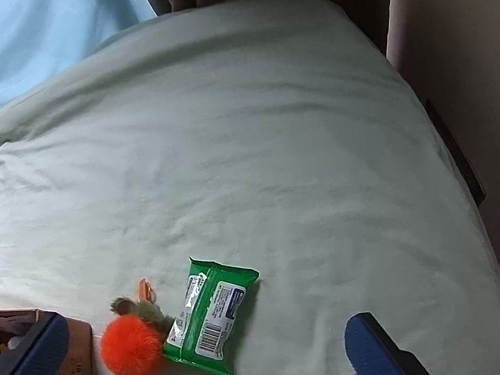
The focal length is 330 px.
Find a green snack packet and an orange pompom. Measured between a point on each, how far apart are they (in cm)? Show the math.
Green snack packet: pixel (218, 288), depth ≈ 32.6 cm
Orange pompom: pixel (132, 346), depth ≈ 30.5 cm
Difference across the image ≈ 10.4 cm
Depth difference = 32.6 - 30.5 = 2.1 cm
Distance = sqrt(difference across the image^2 + depth difference^2) = sqrt(10.4^2 + 2.1^2) = 10.6 cm
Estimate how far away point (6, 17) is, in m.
0.65
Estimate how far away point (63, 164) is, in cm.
50.8
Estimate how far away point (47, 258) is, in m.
0.44
